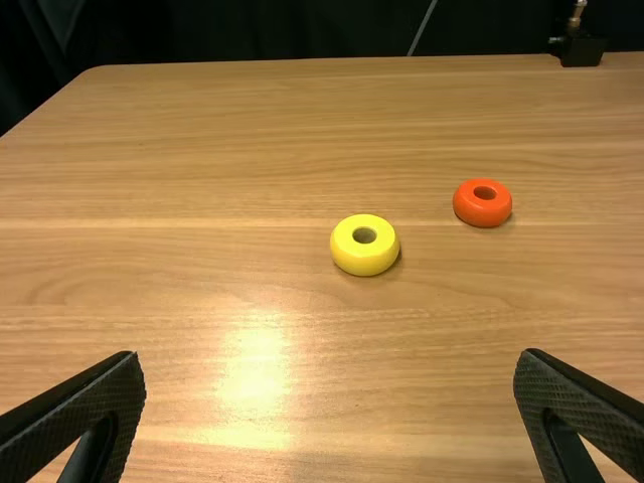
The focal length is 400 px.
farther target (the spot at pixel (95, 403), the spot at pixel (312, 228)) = the spot at pixel (312, 228)
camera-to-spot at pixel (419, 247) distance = 290 millimetres
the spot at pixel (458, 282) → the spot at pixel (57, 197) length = 351 millimetres
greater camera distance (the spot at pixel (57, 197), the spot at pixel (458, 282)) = the spot at pixel (57, 197)
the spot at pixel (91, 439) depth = 66 millimetres
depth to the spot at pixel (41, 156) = 408 millimetres
